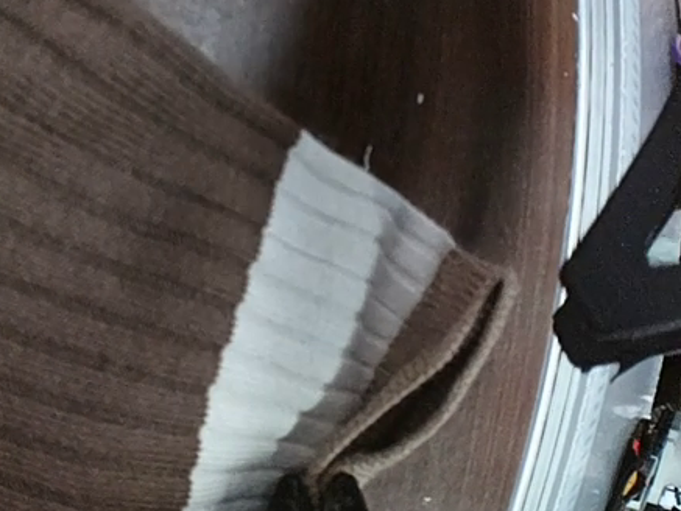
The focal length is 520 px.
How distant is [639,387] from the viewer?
0.458 metres

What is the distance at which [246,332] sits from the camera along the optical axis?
83mm

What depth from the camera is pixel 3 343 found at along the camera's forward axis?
0.181 ft

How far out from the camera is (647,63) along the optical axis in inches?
12.56

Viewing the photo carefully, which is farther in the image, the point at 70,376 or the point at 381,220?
the point at 381,220

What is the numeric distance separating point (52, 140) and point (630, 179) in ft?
0.302

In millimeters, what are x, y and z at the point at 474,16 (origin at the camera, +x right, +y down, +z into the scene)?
(38, -65, 131)

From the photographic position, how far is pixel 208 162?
0.247 feet

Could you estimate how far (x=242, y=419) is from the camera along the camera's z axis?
8.5 cm

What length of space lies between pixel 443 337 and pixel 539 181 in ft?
0.325

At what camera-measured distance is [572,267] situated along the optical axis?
8.7cm

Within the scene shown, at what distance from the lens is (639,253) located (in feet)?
0.267

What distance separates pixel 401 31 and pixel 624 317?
0.074 metres

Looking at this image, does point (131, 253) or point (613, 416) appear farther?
point (613, 416)

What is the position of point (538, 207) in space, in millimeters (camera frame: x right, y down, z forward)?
(71, -16, 179)

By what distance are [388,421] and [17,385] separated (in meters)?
0.073

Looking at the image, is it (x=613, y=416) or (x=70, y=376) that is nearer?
(x=70, y=376)

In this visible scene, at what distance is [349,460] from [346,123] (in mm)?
66

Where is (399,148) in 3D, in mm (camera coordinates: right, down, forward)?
(13, -23, 112)

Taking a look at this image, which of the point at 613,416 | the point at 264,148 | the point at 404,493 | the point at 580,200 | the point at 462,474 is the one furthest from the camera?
the point at 613,416

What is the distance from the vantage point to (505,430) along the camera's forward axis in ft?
0.617

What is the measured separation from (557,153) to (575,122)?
0.029 metres

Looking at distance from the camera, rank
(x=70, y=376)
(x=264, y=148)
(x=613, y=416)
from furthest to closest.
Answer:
(x=613, y=416) > (x=264, y=148) > (x=70, y=376)
